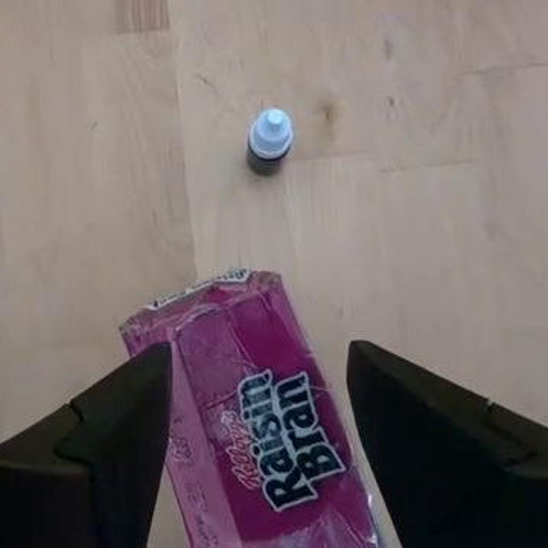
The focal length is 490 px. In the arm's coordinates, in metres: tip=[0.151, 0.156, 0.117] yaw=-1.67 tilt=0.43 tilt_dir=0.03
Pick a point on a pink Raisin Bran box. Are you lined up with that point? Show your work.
Pink Raisin Bran box: pixel (245, 426)
Going straight down, the gripper lands at: (258, 356)
Gap right in the image ≈ -0.003 m
Gap up in the image ≈ -0.016 m
Image right, in the arm's axes = (cos(yaw), sin(yaw)) = (cos(-1.67), sin(-1.67)) = (-0.099, -0.995)
Image up, in the arm's axes = (-sin(yaw), cos(yaw)) = (0.995, -0.099)
Move = gap right × image right + gap up × image up = -0.003 × (-0.099, -0.995) + (-0.016) × (0.995, -0.099) = (-0.016, 0.005) m
Target = tip + move = (0.151, 0.156) + (-0.016, 0.005) = (0.135, 0.161) m
Length of the move = √((-0.016)² + 0.005²) = 0.017 m
Lined up (within 0.02 m)? 0.017 < 0.02, so yes
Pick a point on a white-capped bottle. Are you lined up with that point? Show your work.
White-capped bottle: pixel (268, 137)
Going straight down, the gripper lands at: (258, 356)
Gap right in the image ≈ 0.008 m
Gap up in the image ≈ 0.083 m
Image right, in the arm's axes = (cos(yaw), sin(yaw)) = (cos(-1.67), sin(-1.67)) = (-0.099, -0.995)
Image up, in the arm's axes = (-sin(yaw), cos(yaw)) = (0.995, -0.099)
Move = gap right × image right + gap up × image up = 0.008 × (-0.099, -0.995) + 0.083 × (0.995, -0.099) = (0.082, -0.016) m
Target = tip + move = (0.151, 0.156) + (0.082, -0.016) = (0.233, 0.140) m
Length of the move = √(0.082² + (-0.016)²) = 0.084 m
Lined up (within 0.02 m)? 0.084 ≥ 0.02, so no
